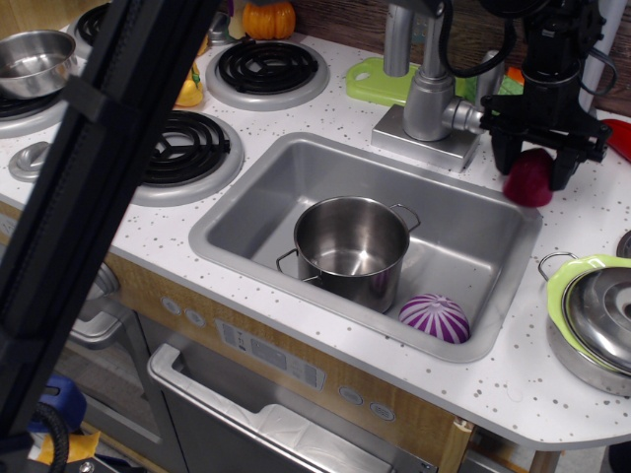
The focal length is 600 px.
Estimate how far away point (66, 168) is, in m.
0.17
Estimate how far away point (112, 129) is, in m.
0.17
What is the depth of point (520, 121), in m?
0.50
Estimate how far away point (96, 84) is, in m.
0.17
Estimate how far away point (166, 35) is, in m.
0.16
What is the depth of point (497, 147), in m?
0.51
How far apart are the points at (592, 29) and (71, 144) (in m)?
0.37
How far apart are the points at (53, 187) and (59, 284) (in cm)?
2.9
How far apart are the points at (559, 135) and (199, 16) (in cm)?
38.4
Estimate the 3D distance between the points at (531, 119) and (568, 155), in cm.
3.9
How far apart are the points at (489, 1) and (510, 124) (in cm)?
17.2
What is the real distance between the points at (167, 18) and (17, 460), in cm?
14.8
